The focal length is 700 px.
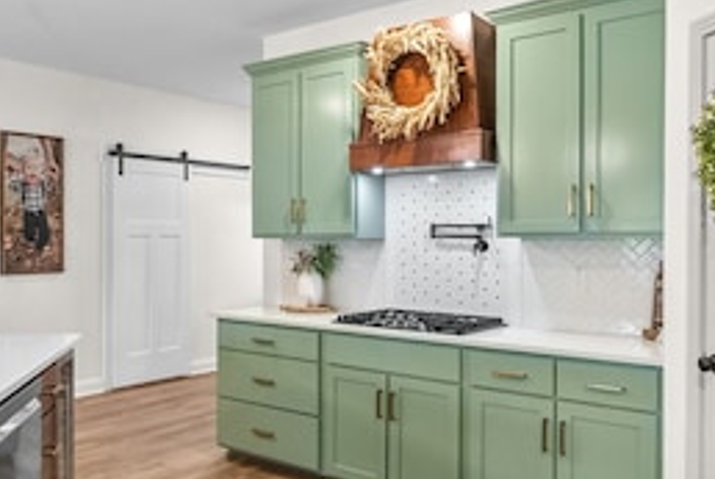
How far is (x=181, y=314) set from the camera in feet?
21.1

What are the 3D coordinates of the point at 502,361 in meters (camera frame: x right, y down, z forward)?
(0.61, 0.52, 3.20)

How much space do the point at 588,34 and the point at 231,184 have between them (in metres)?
4.48

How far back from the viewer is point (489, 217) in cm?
382

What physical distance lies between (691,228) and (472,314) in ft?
4.78

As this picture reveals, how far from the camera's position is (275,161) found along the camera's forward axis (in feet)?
14.0

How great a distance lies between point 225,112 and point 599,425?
5.08m

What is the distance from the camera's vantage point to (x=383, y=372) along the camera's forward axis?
3548 mm

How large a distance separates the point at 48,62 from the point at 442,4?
309 cm

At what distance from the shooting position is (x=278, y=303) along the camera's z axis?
462 cm

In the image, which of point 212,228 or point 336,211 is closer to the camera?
point 336,211

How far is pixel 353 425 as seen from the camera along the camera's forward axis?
3.66m

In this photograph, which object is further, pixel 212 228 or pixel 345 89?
pixel 212 228

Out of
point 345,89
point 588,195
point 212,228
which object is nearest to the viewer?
point 588,195

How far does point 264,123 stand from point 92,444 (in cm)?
231

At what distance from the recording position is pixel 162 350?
20.5ft

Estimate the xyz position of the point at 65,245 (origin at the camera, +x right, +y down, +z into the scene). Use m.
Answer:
(-2.38, 0.04, 5.43)

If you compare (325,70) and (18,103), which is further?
(18,103)

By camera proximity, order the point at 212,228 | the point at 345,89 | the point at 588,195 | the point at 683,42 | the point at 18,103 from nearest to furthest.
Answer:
the point at 683,42 → the point at 588,195 → the point at 345,89 → the point at 18,103 → the point at 212,228

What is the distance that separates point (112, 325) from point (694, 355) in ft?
15.0

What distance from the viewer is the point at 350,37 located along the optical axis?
14.0ft

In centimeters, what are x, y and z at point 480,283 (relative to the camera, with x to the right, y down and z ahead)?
(62, 22, 385)

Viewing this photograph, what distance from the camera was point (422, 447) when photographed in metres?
3.44
